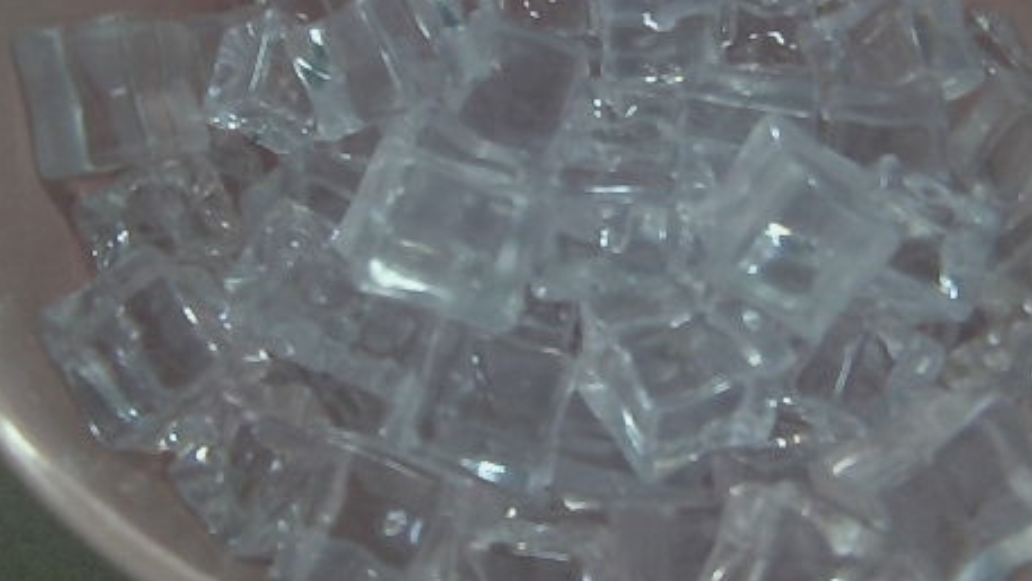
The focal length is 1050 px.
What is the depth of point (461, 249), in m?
0.165
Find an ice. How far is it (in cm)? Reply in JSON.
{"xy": [111, 82], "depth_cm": 17.5}
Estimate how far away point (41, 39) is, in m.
0.168
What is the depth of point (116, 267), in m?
0.152
